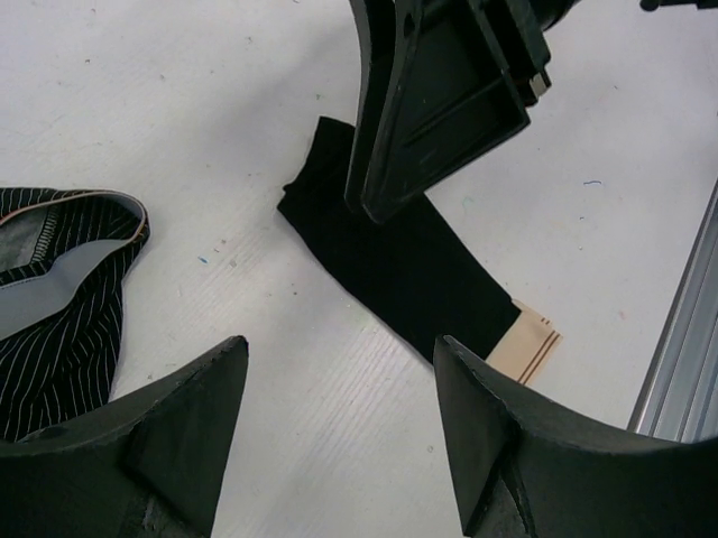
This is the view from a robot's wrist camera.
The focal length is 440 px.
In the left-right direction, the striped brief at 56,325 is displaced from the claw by 15.7 centimeters to the left.
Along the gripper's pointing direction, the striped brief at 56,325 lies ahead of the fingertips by 5.3 centimeters.
